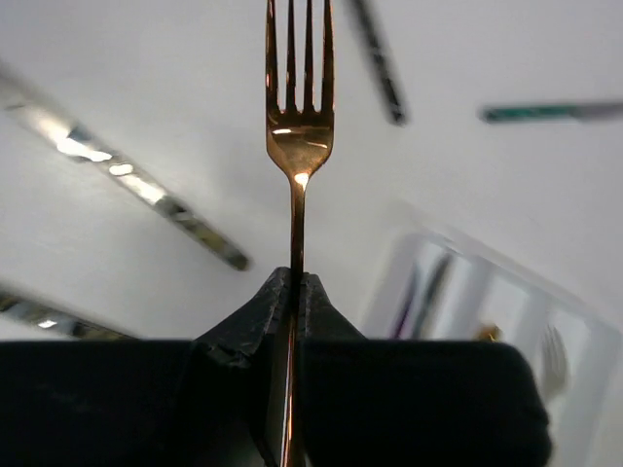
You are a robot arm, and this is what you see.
Prompt: If I'm looking through this camera, how far away is the surface at (x=373, y=229)? No need to be exact.
Response: 31 cm.

Prompt: For the surface at (x=193, y=449) and the surface at (x=545, y=233), which is farther from the camera?
Response: The surface at (x=545, y=233).

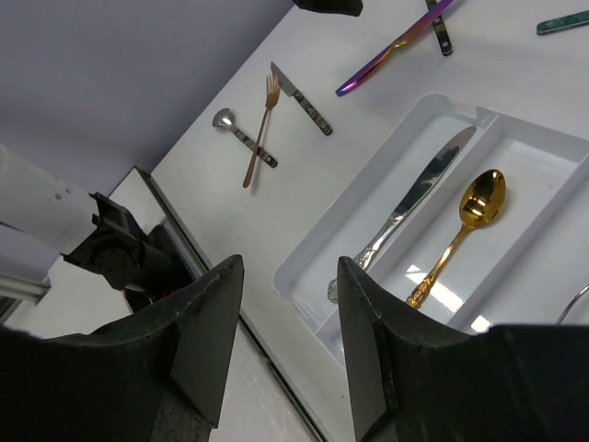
Prompt: If I'm looking through this camera, how far away is the surface at (x=175, y=311)? No need to be exact.
Response: 9 cm.

Prompt: For the surface at (x=15, y=238) and the surface at (x=27, y=356), which is farther from the camera?
Response: The surface at (x=15, y=238).

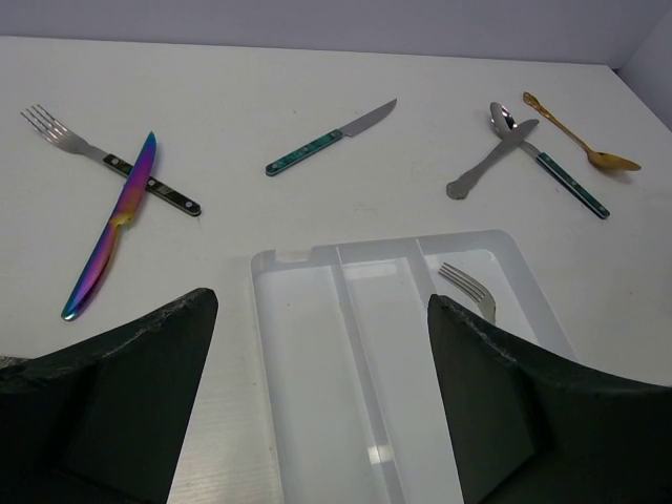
Prompt: If I'm looking through this camera, how far away is the surface at (x=251, y=428)? No need to be exact.
Response: 31 cm.

Prompt: For the surface at (x=440, y=210) and the surface at (x=599, y=391), which is farther from the camera?
Response: The surface at (x=440, y=210).

